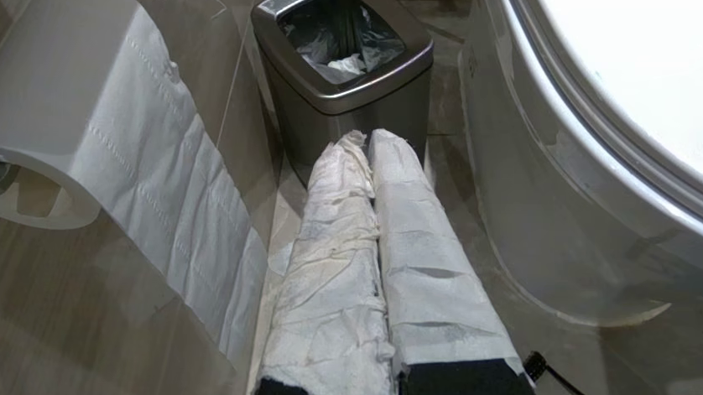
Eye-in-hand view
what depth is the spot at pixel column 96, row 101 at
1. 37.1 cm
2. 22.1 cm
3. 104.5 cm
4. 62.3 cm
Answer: 2
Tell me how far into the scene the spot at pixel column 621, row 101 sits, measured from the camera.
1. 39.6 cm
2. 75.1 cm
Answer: 1
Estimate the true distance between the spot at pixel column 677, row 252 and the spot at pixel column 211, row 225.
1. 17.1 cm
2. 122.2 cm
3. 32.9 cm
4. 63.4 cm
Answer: 3
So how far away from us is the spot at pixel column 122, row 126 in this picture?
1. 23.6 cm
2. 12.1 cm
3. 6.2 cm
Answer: 1
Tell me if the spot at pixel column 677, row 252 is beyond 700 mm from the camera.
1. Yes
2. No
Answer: 2
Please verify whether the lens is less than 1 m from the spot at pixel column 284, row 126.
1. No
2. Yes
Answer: 2
